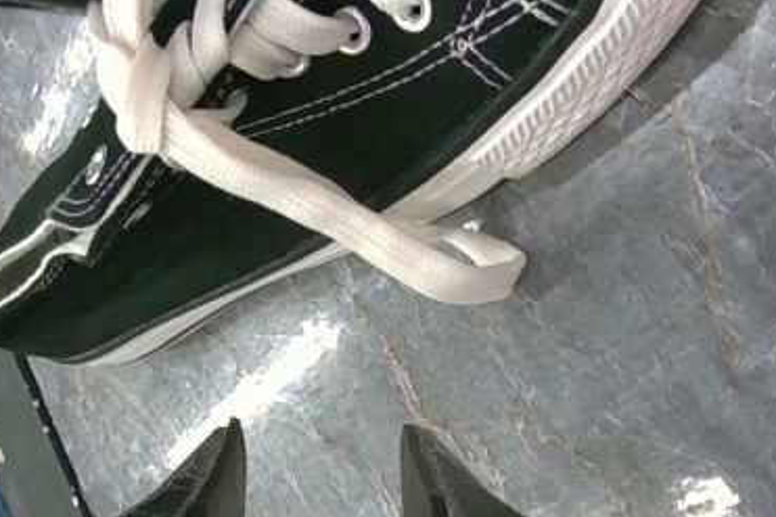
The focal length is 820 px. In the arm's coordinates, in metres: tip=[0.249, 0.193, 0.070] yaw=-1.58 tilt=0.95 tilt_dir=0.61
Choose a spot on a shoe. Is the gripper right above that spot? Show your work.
Shoe: pixel (408, 11)
Going straight down, the gripper lands at: (486, 394)
Error right in the picture ≈ 0.003 m
Error up in the picture ≈ 0.080 m
Picture right, in the arm's axes = (cos(yaw), sin(yaw)) = (cos(-1.58), sin(-1.58)) = (-0.009, -1.000)
Picture up, in the arm's axes = (-sin(yaw), cos(yaw)) = (1.000, -0.009)
Move = error right * picture right + error up * picture up = 0.003 * (-0.009, -1.000) + 0.080 * (1.000, -0.009) = (0.080, -0.004) m
Target = tip + move = (0.249, 0.193) + (0.080, -0.004) = (0.329, 0.189) m
Distance to move = sqrt(0.080^2 + (-0.004)^2) = 0.080 m
Lined up (within 0.02 m)? 0.080 >= 0.02, so no
